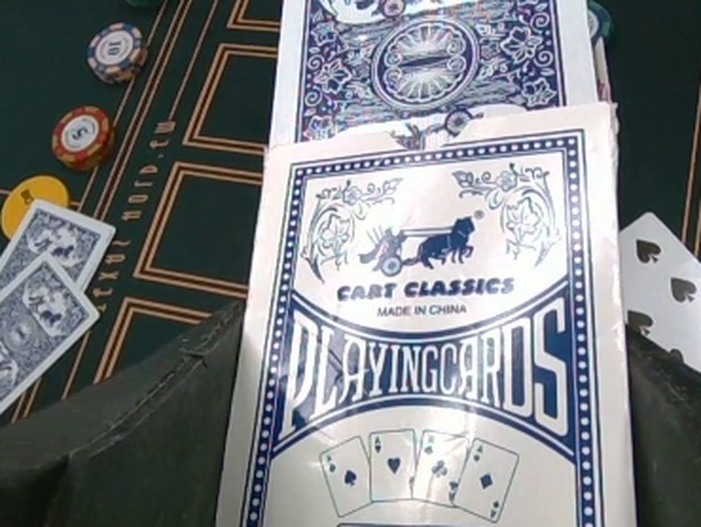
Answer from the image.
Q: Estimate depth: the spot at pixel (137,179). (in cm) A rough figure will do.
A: 49 centimeters
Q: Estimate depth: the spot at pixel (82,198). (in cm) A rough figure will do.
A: 50 centimeters
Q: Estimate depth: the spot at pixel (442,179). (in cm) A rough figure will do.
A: 13 centimeters
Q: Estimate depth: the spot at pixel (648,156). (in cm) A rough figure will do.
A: 41 centimeters
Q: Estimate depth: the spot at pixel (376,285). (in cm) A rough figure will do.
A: 12 centimeters
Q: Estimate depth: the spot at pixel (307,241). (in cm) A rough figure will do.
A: 13 centimeters
